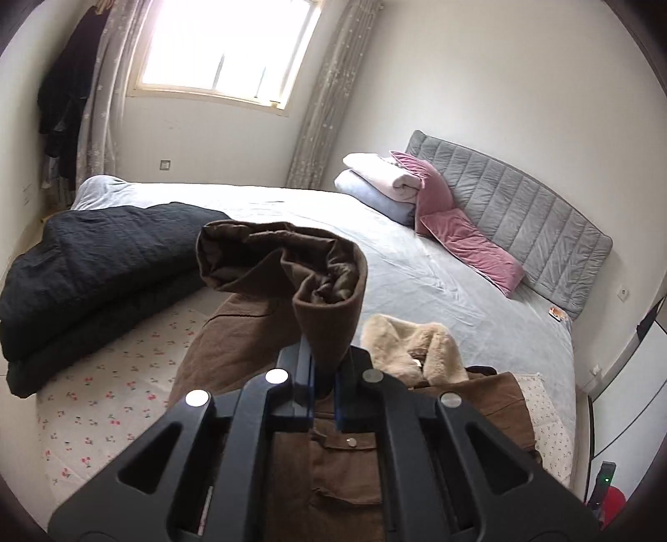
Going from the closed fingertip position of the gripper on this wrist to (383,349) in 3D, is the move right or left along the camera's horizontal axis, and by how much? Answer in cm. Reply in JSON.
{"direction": "right", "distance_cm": 10.8}

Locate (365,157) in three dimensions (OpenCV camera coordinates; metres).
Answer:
(0.273, -0.690, 1.572)

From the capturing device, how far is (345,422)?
0.066m

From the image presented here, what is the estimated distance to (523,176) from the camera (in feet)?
4.094

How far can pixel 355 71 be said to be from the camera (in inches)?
78.58

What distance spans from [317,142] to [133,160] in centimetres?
162.1

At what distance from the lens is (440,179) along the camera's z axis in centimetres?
145.8

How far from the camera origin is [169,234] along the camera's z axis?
0.434 meters

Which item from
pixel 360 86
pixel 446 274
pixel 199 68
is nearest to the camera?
pixel 446 274

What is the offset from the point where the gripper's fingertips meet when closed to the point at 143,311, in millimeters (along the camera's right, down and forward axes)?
(-297, 44, 213)

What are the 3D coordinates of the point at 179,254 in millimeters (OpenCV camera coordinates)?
(-263, -16, 416)

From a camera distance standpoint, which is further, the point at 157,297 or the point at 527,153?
the point at 527,153

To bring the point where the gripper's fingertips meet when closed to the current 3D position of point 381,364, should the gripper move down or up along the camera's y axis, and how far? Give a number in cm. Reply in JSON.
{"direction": "down", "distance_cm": 13.5}

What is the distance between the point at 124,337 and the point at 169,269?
0.485 feet

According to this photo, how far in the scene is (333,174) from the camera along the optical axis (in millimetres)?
2466

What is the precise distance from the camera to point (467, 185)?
152.1cm

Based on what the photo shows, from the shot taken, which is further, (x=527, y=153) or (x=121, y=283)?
(x=527, y=153)

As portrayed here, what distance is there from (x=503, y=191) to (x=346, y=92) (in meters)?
1.694

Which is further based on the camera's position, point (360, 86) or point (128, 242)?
point (360, 86)

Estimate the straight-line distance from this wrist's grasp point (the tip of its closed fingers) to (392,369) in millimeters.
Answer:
324

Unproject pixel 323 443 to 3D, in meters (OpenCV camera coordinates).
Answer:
(0.000, 0.232, 0.273)

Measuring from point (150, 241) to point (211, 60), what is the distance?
6.422 ft

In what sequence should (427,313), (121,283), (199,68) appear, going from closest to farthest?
(121,283) → (427,313) → (199,68)

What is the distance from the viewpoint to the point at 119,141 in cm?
123.8

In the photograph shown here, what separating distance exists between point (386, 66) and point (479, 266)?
2.021m

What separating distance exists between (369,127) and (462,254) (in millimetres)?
1517

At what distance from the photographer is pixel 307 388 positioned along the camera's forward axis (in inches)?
2.90
